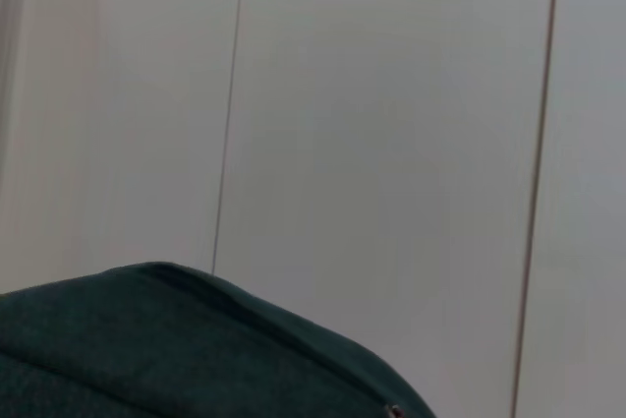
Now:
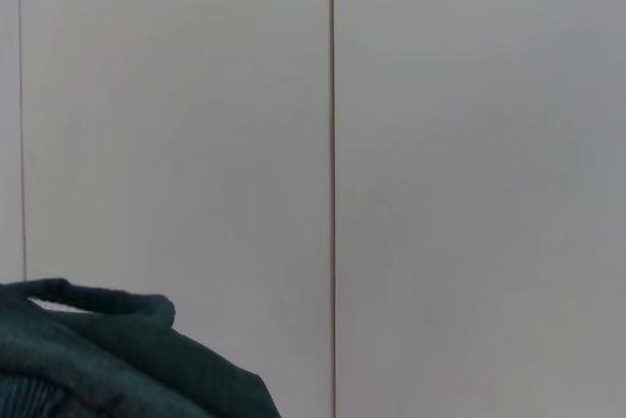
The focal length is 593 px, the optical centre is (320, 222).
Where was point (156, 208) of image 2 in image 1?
[342, 243]
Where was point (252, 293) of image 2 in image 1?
[428, 344]
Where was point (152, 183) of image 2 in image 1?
[341, 219]
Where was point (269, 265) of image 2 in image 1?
[451, 318]
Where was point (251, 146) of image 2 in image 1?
[445, 194]
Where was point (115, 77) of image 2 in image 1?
[319, 115]
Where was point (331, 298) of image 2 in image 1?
[516, 365]
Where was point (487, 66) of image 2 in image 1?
out of view
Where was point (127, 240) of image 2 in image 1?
[310, 270]
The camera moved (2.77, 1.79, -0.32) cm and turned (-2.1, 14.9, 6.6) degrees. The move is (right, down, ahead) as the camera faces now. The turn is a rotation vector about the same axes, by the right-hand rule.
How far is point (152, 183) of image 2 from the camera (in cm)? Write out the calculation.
In image 1: (341, 219)
Lens distortion: small
Without the rotation = (341, 219) rotated by (2.1, -14.9, -6.6) degrees = (183, 203)
Shift in x = 183 - 152 = 31 px
Pixels from centre = 183 - 320 = -137 px
Depth = (focal length · move right - pixels from centre · move ahead) / shift = (593 · 2.77 - (-137) · (-0.32)) / 31 = (1642.61 - 43.84) / 31 = 1598.77 / 31 = 51.6 cm
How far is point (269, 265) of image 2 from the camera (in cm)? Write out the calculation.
In image 1: (451, 318)
Lens distortion: small
Without the rotation = (451, 318) rotated by (2.1, -14.9, -6.6) degrees = (303, 287)
Shift in x = 303 - 269 = 34 px
Pixels from centre = 303 - 320 = -17 px
Depth = (focal length · move right - pixels from centre · move ahead) / shift = (593 · 2.77 - (-17) · (-0.32)) / 34 = (1642.61 - 5.44) / 34 = 1637.17 / 34 = 48.2 cm
